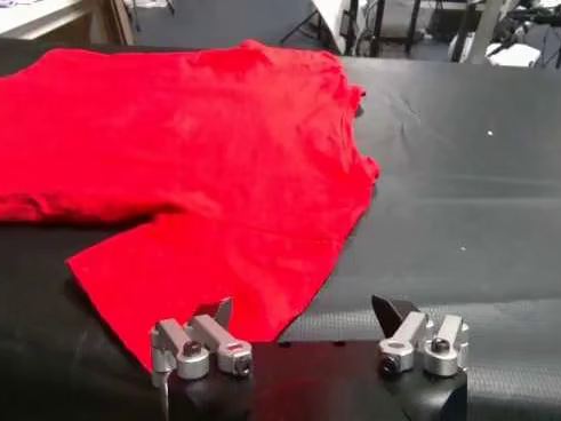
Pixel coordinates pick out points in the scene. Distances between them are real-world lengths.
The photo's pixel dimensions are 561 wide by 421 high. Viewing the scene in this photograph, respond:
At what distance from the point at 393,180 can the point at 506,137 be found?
17.9cm

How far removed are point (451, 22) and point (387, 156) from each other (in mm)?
3726

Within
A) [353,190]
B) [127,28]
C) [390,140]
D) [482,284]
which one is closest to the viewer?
[482,284]

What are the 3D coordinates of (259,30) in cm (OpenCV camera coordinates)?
(-19.3, -169.8, 357.2)

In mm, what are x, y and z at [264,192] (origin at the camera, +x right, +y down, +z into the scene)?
(-14, -16, 341)

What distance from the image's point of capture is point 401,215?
335 millimetres

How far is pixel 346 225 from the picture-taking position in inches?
12.25

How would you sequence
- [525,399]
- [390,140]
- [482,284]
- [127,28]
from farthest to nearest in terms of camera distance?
[127,28], [390,140], [482,284], [525,399]

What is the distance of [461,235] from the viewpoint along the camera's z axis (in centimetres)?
31.7

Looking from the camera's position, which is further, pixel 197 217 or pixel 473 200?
pixel 473 200

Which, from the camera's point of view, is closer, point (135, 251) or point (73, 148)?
point (135, 251)

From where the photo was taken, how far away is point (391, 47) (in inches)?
124.26

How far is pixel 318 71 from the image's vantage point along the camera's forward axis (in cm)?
53.9

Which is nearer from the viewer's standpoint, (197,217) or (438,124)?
(197,217)

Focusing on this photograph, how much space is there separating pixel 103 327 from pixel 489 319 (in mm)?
260

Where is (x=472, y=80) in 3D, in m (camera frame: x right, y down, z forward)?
(0.295, -0.199, 0.573)

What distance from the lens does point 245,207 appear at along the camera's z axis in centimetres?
32.4

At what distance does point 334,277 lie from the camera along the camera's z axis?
0.281 meters

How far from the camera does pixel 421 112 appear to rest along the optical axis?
48.9 centimetres

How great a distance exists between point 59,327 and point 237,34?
11.835 feet

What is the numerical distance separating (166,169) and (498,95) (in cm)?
47.4

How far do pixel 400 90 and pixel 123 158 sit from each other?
0.388m

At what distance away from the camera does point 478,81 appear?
1.869 ft
